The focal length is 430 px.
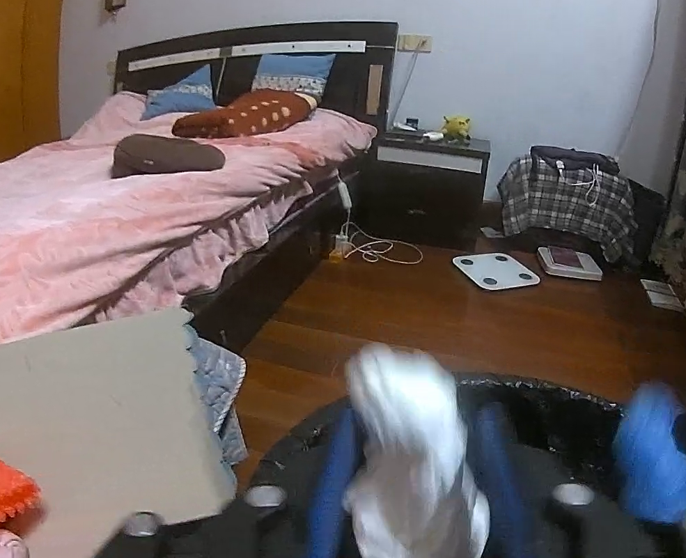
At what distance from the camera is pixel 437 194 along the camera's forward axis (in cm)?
177.1

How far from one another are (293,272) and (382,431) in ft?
4.473

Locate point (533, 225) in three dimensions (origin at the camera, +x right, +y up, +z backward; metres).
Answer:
(0.845, 0.250, -1.767)

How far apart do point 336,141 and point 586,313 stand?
3.866ft

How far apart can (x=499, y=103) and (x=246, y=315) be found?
1.544 metres

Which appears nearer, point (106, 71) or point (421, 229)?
point (421, 229)

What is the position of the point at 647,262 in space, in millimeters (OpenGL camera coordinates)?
(1451, 99, -1679)

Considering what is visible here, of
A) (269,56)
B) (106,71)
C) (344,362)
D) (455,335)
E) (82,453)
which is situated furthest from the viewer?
(106,71)

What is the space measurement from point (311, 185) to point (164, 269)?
0.735 metres

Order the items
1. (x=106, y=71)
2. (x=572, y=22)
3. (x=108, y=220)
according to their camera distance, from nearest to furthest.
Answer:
(x=108, y=220)
(x=572, y=22)
(x=106, y=71)

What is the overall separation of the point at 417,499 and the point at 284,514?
4.1 cm

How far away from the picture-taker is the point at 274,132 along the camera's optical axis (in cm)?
154.9

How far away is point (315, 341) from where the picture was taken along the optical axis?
49.26 inches

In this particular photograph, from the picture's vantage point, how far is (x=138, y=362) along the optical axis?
37.6cm

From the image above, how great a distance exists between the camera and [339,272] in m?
1.639

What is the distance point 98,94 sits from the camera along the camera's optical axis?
8.485ft

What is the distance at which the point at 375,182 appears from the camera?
1.848 metres

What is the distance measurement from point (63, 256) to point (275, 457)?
0.618 metres

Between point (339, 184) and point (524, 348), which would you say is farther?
point (339, 184)

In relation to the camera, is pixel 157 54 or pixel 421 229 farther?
pixel 157 54

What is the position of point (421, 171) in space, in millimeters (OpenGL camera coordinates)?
(323, 460, -1751)

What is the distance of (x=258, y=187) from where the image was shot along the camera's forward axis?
1164 millimetres

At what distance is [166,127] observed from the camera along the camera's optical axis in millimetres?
1762
